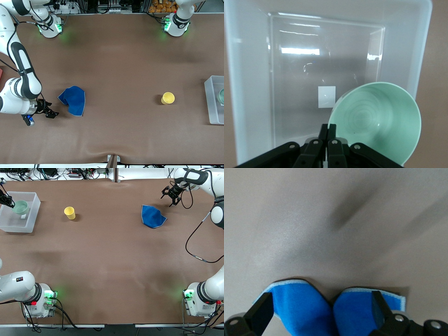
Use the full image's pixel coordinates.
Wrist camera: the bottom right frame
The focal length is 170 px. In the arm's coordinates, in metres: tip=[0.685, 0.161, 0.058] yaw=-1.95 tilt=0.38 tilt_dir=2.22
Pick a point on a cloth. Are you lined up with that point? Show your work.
Cloth: pixel (324, 310)
Spot straight below the gripper: (335, 258)
Gap right in the image: about -0.012 m
Gap up in the image: about -0.080 m
Image right, in the arm's axes = (cos(yaw), sin(yaw)) = (cos(-1.95), sin(-1.95)) = (-0.370, -0.929)
Image up, in the arm's axes = (-sin(yaw), cos(yaw)) = (0.929, -0.370)
Move = gap right * image right + gap up * image up = -0.012 * (-0.370, -0.929) + (-0.080) * (0.929, -0.370) = (-0.070, 0.041) m
Goal = tip + move = (0.685, 0.161) + (-0.070, 0.041) = (0.615, 0.202) m
Length of the move = sqrt((-0.070)^2 + 0.041^2) = 0.081 m
Lined up (within 0.02 m)? 0.081 >= 0.02, so no
